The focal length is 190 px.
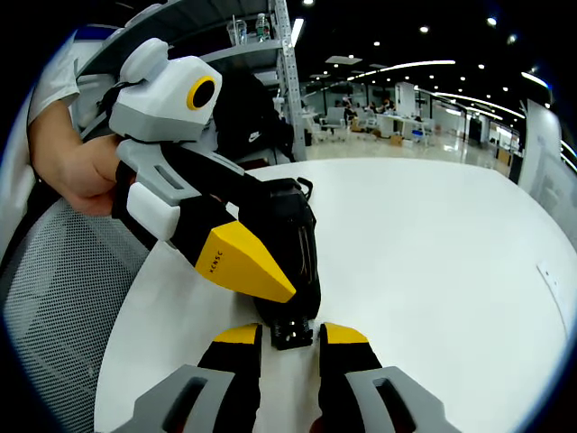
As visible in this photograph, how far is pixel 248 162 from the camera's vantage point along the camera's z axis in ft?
3.119

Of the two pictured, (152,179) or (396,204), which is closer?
(152,179)

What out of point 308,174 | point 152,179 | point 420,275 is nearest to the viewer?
point 152,179

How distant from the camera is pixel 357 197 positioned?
29.6 centimetres

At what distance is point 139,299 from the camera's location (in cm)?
16.1

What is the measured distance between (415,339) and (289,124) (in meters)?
0.977

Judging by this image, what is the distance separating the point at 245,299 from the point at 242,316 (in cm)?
1.9

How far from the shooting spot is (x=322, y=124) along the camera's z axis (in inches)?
172.54

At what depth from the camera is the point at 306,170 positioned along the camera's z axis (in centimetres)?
42.7

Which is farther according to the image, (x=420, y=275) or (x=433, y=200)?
(x=433, y=200)

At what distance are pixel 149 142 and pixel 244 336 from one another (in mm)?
127

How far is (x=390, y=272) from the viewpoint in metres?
0.167

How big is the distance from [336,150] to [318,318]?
11.730 ft

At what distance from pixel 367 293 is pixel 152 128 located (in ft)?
0.659

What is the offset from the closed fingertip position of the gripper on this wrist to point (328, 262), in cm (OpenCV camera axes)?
(3.4, -2.7, 6.5)

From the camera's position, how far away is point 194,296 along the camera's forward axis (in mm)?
169

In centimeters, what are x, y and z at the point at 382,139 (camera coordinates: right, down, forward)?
(213.7, -209.3, 373.4)

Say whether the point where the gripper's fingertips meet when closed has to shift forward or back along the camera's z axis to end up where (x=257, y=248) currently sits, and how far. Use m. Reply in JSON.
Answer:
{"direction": "back", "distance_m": 0.039}

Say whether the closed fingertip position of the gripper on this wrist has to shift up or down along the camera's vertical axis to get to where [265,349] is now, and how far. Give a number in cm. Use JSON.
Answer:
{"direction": "down", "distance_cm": 3.0}

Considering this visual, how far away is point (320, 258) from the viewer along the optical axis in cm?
19.8

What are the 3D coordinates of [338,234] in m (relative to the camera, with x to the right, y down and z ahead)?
(0.057, 0.006, 0.226)

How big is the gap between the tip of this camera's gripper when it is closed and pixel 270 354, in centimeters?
3.7

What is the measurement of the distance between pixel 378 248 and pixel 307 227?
117 millimetres

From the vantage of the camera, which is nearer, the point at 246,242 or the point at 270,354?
the point at 246,242

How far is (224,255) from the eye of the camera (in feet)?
0.252

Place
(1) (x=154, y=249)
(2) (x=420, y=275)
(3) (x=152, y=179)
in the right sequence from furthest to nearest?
(1) (x=154, y=249) > (2) (x=420, y=275) > (3) (x=152, y=179)

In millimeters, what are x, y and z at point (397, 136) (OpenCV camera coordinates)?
(2400, -2092, 3472)
